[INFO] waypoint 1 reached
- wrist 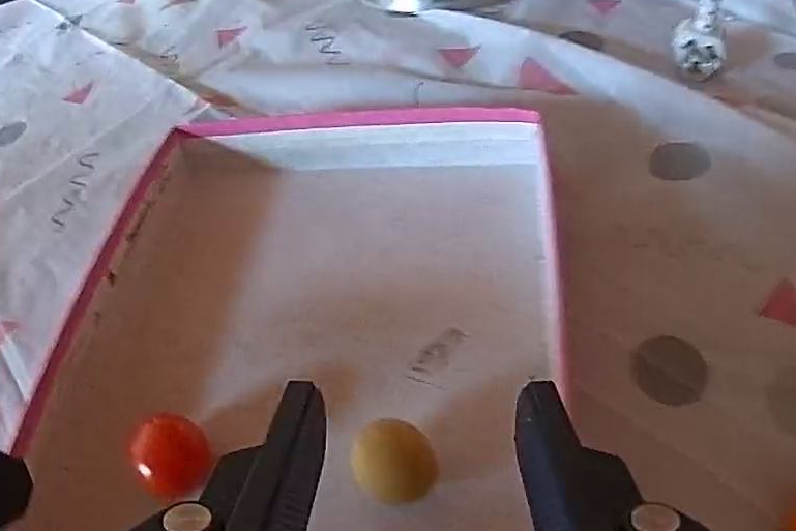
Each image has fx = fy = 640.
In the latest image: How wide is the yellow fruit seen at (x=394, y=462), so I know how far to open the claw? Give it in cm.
2.6 cm.
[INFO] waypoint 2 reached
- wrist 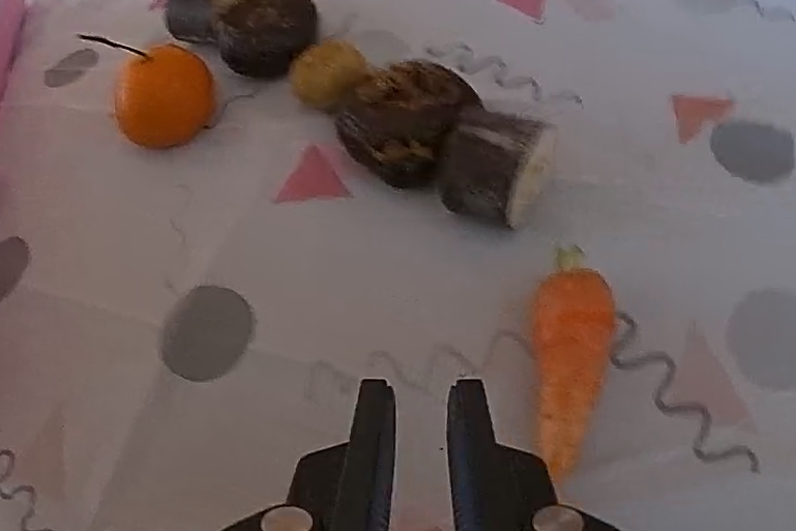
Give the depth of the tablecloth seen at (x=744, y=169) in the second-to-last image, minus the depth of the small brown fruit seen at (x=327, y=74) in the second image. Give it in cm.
6.2 cm.
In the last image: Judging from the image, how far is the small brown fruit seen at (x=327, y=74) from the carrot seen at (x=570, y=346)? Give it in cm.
12.5 cm.
